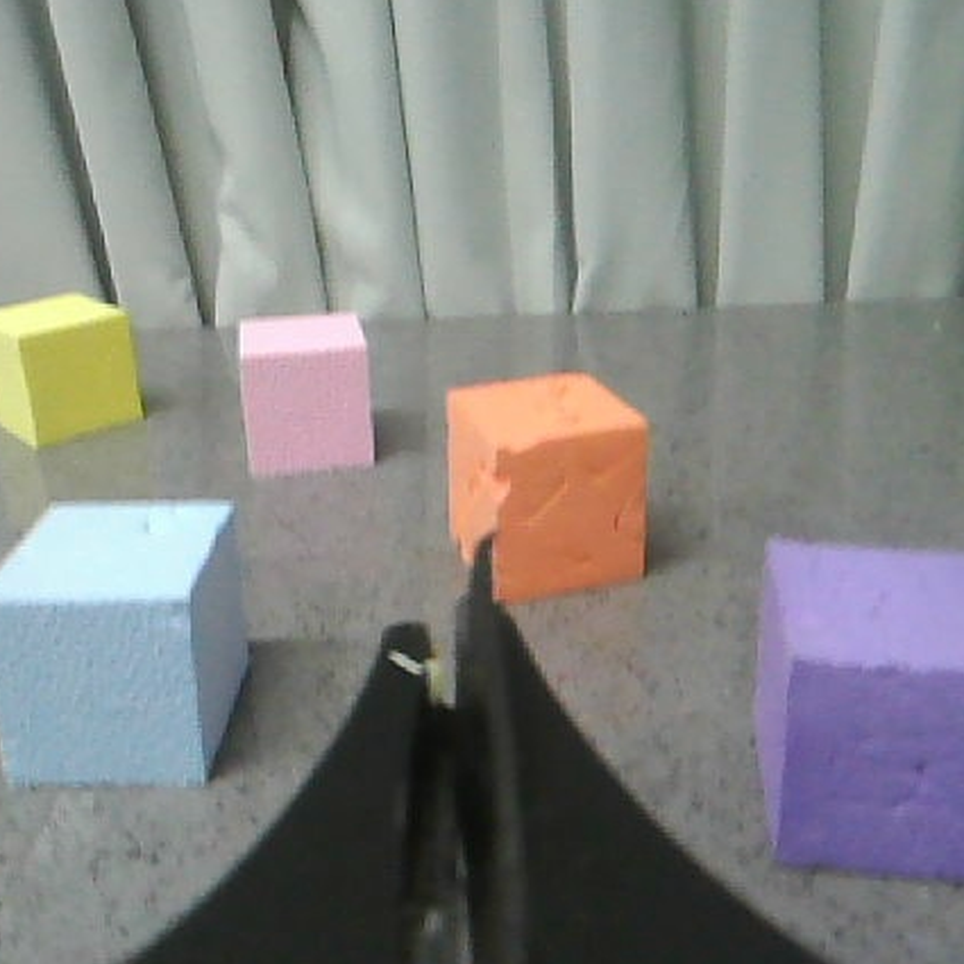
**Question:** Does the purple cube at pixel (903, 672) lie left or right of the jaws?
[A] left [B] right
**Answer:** B

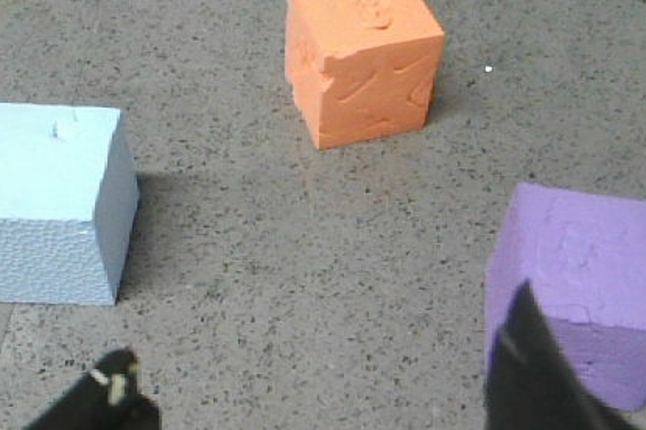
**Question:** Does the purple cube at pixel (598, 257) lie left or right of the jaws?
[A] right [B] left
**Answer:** A

